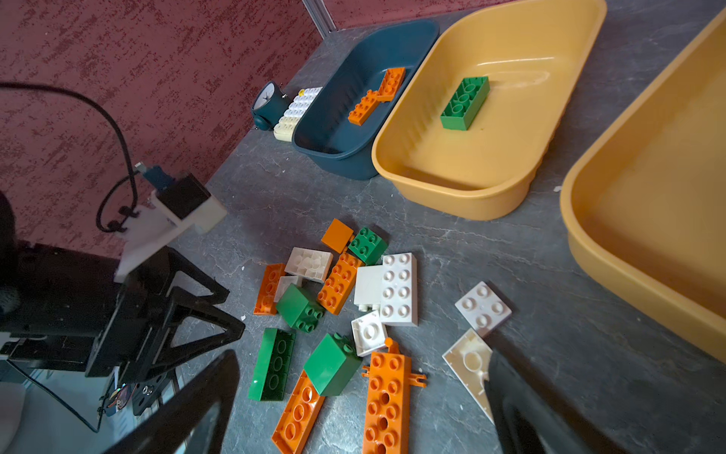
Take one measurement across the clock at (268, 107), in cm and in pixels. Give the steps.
True span: about 9.1 cm
Opposite edges: (255, 124), (281, 91)
Apparent span = sqrt((281 - 255)^2 + (124 - 91)^2) = 42 px
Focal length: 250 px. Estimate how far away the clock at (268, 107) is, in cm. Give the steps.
Depth = focal length * true span / apparent span = 250 * 9.1 / 42 = 54.2 cm
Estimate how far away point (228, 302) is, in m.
0.392
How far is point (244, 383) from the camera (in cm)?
30.8
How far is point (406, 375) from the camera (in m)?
0.215
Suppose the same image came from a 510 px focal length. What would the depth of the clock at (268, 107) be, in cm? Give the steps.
Depth = focal length * true span / apparent span = 510 * 9.1 / 42 = 110.5 cm
